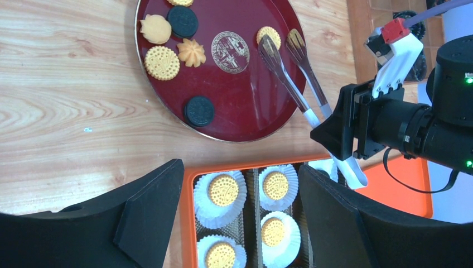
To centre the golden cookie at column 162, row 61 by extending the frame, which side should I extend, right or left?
left

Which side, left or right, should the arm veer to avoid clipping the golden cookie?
right

